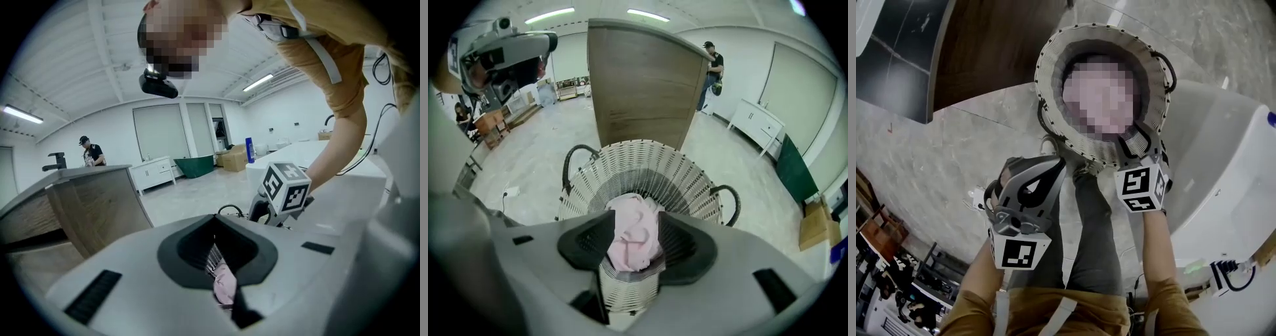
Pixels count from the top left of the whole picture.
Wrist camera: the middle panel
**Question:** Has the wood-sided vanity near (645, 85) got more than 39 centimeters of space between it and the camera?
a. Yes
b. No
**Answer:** b

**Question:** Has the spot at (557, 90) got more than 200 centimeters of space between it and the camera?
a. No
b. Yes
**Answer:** b

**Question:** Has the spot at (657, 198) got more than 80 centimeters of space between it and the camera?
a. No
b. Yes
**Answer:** a

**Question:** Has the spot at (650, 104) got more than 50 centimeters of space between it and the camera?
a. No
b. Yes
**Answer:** a

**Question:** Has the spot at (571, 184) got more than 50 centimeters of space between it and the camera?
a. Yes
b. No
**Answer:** b

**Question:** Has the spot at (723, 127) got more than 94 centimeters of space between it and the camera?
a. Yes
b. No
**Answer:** a

